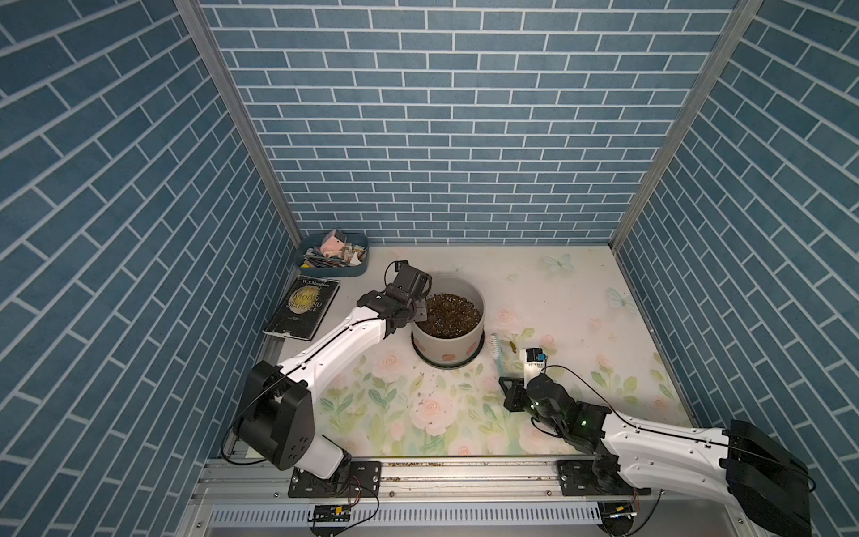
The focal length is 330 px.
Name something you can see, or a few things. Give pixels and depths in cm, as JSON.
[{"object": "white ceramic pot with soil", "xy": [454, 331], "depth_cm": 88.5}, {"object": "black book gold cover", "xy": [301, 313], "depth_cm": 101.9}, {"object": "aluminium front rail", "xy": [478, 495], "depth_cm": 74.1}, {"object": "teal stationery tray", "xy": [320, 256], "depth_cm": 114.8}]
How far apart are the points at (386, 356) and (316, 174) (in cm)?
60.9
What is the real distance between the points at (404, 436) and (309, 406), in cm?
45.0
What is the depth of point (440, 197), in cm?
110.4
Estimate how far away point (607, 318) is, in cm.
104.7
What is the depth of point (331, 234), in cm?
113.2
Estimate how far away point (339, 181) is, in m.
1.063
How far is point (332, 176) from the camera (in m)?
1.048
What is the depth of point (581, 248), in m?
1.243
